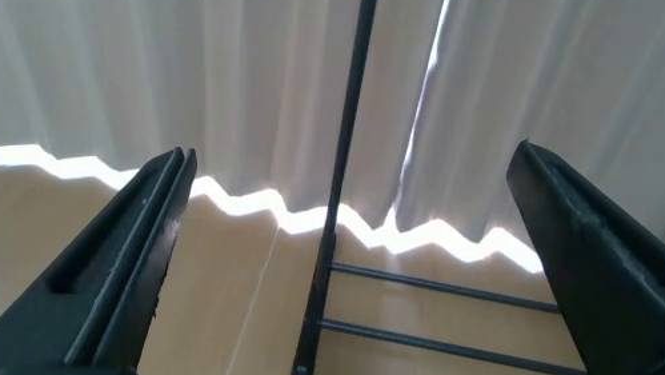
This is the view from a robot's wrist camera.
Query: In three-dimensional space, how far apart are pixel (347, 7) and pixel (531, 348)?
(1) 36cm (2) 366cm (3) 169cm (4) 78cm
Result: (4) 78cm
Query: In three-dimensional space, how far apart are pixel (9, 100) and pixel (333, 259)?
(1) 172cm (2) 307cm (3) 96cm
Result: (3) 96cm
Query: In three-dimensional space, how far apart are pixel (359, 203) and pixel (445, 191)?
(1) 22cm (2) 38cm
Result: (1) 22cm
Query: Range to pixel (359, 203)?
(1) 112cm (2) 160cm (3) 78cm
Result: (1) 112cm
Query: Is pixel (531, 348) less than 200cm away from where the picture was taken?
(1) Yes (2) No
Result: (1) Yes
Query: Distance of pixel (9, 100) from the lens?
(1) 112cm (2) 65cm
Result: (1) 112cm
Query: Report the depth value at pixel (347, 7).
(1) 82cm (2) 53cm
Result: (1) 82cm
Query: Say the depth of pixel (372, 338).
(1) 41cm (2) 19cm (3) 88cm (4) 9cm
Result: (3) 88cm
